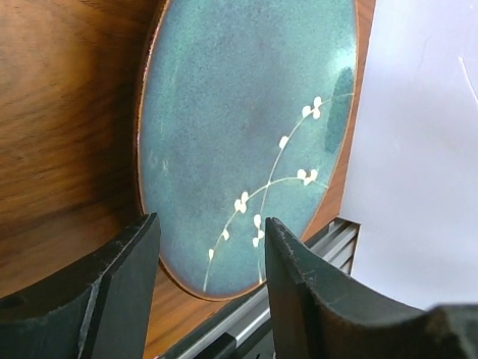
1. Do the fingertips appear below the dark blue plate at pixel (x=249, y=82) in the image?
Yes.
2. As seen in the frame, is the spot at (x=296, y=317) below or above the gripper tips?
In the frame, the spot at (x=296, y=317) is below the gripper tips.
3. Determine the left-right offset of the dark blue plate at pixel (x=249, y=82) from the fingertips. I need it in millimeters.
The sideways correction needed to align the end effector with the dark blue plate at pixel (x=249, y=82) is 18 millimeters to the right.
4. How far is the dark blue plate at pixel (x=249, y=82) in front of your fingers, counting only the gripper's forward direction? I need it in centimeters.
In the gripper's forward direction, the gap from the tips to the dark blue plate at pixel (x=249, y=82) measures 9.6 centimeters.
